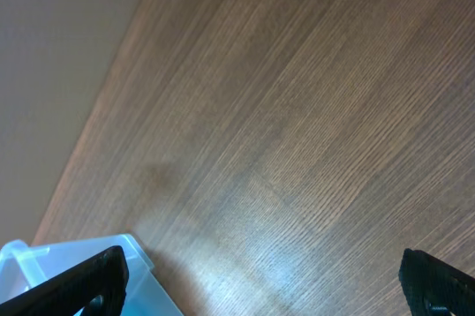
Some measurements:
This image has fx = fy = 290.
Prompt: Work out how much the end effector should move sideways and vertically to point at the container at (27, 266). Give it in m.
Response: left: 0.24 metres, down: 0.15 metres

Prompt: what's the forward distance to the container from the fingertips along the approach axis
Give it in m.
Response: 0.14 metres

